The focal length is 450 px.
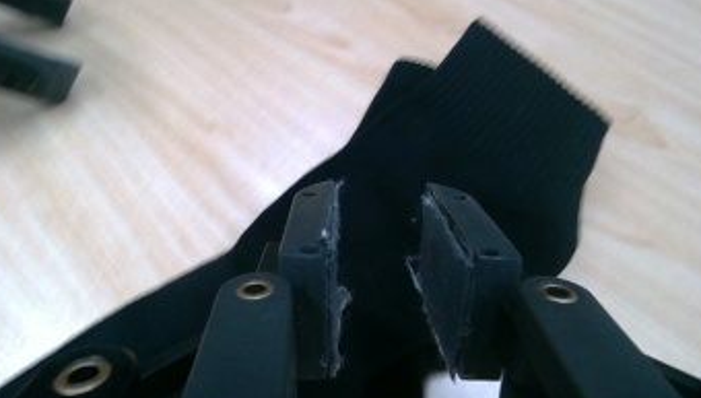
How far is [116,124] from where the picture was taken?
21.9 cm

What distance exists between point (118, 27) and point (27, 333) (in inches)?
7.10

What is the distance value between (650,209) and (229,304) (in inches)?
8.22

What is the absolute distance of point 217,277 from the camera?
6.91 inches

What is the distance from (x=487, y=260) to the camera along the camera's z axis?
0.245 ft

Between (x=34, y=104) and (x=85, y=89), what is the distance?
2.5 cm

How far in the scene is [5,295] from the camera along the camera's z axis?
16.9 centimetres

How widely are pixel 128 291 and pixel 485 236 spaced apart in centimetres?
14.6

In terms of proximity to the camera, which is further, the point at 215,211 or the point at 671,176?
the point at 671,176

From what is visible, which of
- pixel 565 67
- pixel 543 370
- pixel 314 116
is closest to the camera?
pixel 543 370

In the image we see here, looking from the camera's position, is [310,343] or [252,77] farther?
[252,77]

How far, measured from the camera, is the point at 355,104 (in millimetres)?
234

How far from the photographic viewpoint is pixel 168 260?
0.592 feet

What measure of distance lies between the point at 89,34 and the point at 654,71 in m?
0.327

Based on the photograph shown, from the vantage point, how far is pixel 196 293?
0.561ft

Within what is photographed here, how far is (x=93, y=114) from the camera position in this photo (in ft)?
0.730

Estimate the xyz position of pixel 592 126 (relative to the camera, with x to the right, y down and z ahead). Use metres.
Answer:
(0.114, -0.034, 0.212)

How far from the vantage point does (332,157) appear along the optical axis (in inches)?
8.24

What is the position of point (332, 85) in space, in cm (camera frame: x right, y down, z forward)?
(-0.9, -6.1, 24.1)

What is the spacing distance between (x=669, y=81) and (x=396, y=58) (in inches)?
6.12

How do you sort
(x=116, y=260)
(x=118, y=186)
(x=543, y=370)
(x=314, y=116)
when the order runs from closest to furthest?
(x=543, y=370), (x=116, y=260), (x=118, y=186), (x=314, y=116)

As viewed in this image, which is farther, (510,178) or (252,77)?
(252,77)

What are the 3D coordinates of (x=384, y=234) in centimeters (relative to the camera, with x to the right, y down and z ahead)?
(1.4, 1.5, 18.6)
